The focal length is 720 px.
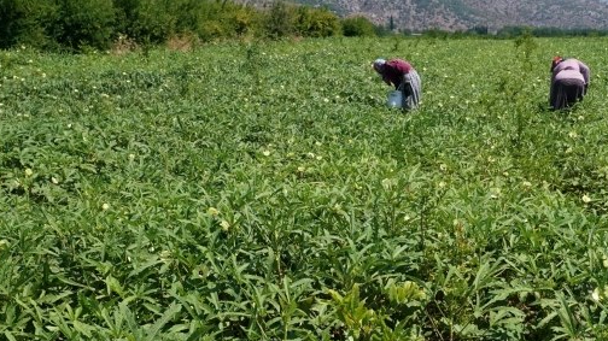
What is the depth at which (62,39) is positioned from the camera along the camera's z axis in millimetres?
24749

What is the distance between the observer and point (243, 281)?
11.3ft

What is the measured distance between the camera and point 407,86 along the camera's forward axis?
1074 cm

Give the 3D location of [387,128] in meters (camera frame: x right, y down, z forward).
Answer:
(0.94, -0.46, 7.96)

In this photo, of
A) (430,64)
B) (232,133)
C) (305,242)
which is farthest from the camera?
(430,64)

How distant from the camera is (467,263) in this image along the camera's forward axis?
3.58 m

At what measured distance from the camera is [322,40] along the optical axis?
3246 centimetres

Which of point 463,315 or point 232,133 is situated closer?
point 463,315

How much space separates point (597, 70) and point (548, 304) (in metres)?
14.8

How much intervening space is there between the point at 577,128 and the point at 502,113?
173 centimetres

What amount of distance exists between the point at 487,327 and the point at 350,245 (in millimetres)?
781

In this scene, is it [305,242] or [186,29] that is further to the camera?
[186,29]

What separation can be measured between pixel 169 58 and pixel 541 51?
13.8m

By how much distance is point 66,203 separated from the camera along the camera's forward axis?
5745mm

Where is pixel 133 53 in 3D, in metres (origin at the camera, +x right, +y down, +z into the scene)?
(-4.78, -3.34, 21.76)

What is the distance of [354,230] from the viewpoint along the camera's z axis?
3.87 metres

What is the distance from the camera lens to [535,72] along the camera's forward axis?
1606 centimetres

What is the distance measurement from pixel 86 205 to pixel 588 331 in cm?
315

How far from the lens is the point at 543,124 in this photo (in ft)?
28.6

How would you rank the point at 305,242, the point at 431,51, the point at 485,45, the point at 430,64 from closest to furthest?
the point at 305,242 → the point at 430,64 → the point at 431,51 → the point at 485,45

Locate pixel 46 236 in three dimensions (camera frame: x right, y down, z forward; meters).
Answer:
(-1.37, 0.36, 4.13)

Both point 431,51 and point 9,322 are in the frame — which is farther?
point 431,51

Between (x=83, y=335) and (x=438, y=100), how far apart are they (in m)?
8.65
